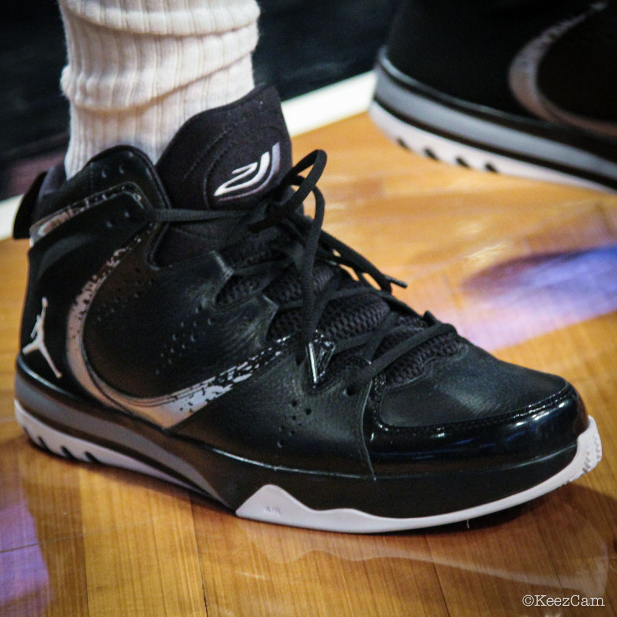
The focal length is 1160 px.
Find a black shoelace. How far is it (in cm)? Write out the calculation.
Location: (307, 261)
Opposite edges: (255, 207), (403, 355)
Size in pixels = √((403 − 255)² + (355 − 207)²) = 209 px
Actual size ≈ 10.9 cm
Depth = focal length × actual size ÷ size in pixels = 1160 × 10.9 ÷ 209 = 60.5 cm
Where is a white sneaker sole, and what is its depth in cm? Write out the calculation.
Location: (295, 509)
Opposite edges: (32, 440), (589, 470)
Size in pixels = √((589 − 32)² + (470 − 440)²) = 558 px
Actual size ≈ 28.8 cm
Depth = focal length × actual size ÷ size in pixels = 1160 × 28.8 ÷ 558 = 59.9 cm
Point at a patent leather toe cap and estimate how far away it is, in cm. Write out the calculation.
Location: (473, 415)
Opposite edges: (365, 426), (583, 404)
Size in pixels = √((583 − 365)² + (426 − 404)²) = 219 px
Actual size ≈ 10.9 cm
Depth = focal length × actual size ÷ size in pixels = 1160 × 10.9 ÷ 219 = 57.7 cm
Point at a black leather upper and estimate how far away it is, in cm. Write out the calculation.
Location: (280, 393)
Opposite edges: (29, 255), (556, 449)
Size in pixels = √((556 − 29)² + (449 − 255)²) = 562 px
Actual size ≈ 28.7 cm
Depth = focal length × actual size ÷ size in pixels = 1160 × 28.7 ÷ 562 = 59.2 cm
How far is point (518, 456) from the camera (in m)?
0.57
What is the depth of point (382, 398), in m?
0.58
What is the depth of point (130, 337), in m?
0.61
